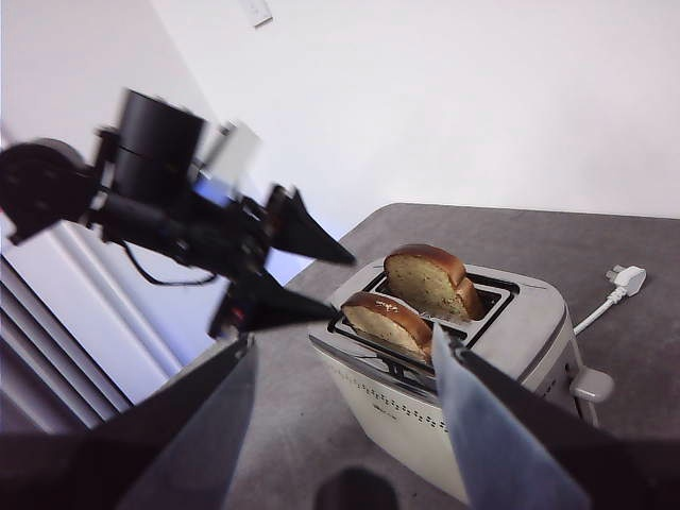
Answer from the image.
<question>Which way must the camera pan, left or right, for the toaster at pixel x=523, y=335 to leave the frame without ever passing the middle?</question>
<answer>Left.</answer>
<question>Suppose someone nudged the bread at pixel x=426, y=275 closer to the gripper. In the camera's view, would it shift right or left?</question>
<answer>Left.</answer>
<question>Which direction, left or right, would the toaster at pixel x=523, y=335 travel in this view if relocated farther from the gripper on the same side?</question>
<answer>Right.</answer>
